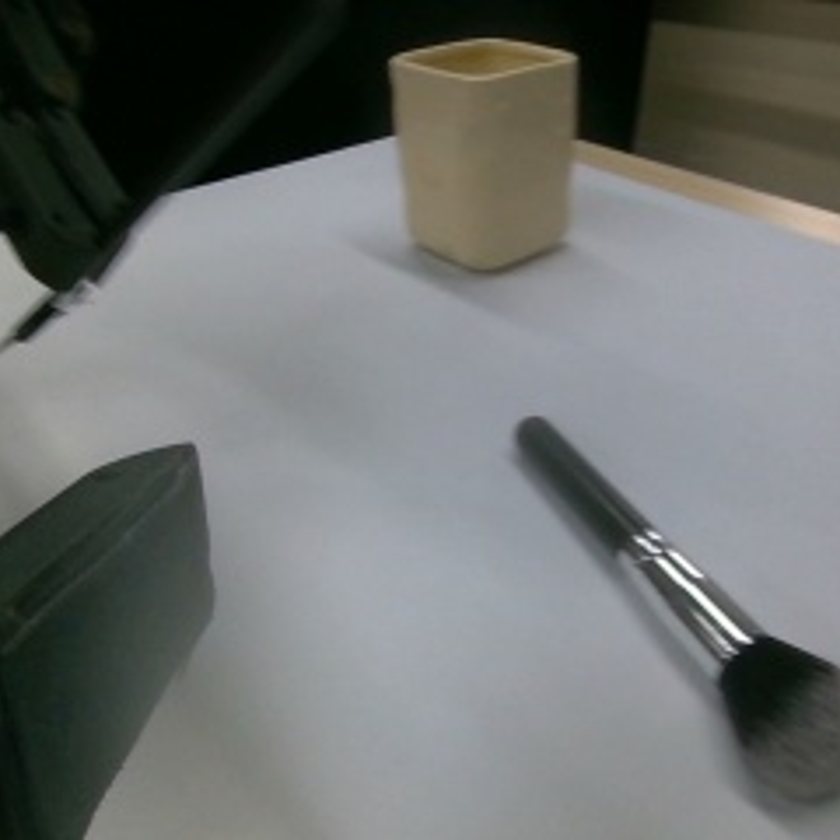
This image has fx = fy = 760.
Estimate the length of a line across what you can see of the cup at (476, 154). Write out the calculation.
Real span ≈ 9.6 cm
Edges: (400, 154), (572, 154)
Span in pixels = 572 − 400 = 172 px
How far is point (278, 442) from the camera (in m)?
0.32
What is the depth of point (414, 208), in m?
0.45
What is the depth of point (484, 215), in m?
0.41
